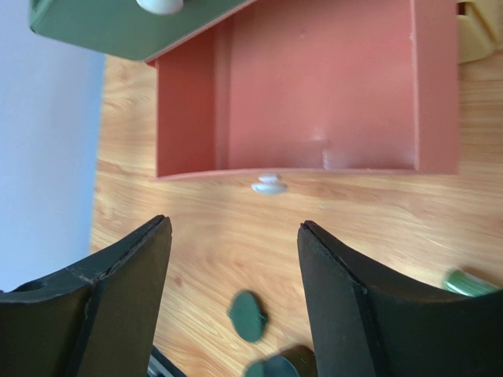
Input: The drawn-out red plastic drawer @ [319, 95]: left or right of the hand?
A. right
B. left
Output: A.
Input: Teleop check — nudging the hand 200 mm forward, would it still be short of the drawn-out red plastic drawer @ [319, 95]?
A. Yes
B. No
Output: B.
